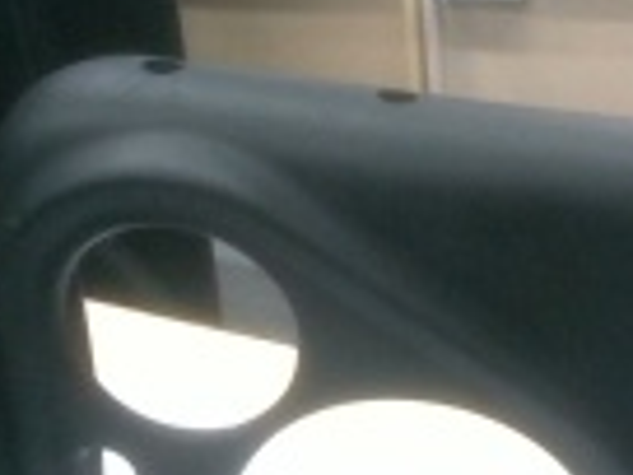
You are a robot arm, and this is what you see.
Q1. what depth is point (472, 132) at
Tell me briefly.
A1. Seen from the camera, point (472, 132) lies at a depth of 74 mm.

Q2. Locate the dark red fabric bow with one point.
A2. I can't tell, because I don't see any dark red fabric bow.

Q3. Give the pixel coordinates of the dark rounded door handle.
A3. I can't find the dark rounded door handle in this picture.

